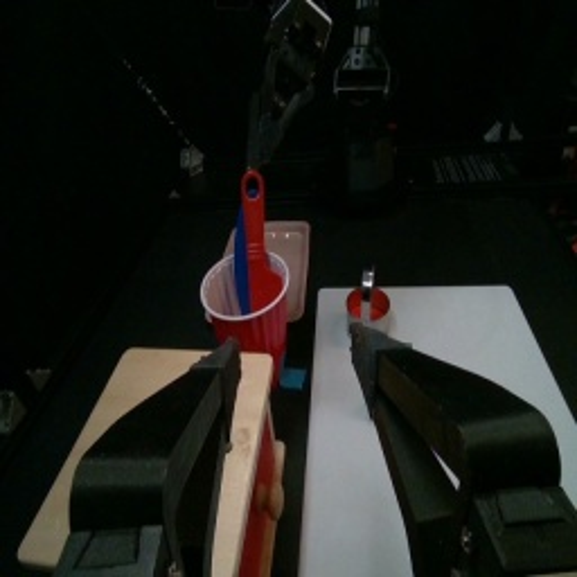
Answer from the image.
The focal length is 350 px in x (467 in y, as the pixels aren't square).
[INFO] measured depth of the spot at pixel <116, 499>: 7 cm.
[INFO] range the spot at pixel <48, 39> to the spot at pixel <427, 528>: 64 cm.
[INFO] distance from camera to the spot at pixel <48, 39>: 50 cm.
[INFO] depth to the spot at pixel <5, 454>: 41 cm.
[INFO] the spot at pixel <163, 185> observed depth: 77 cm.
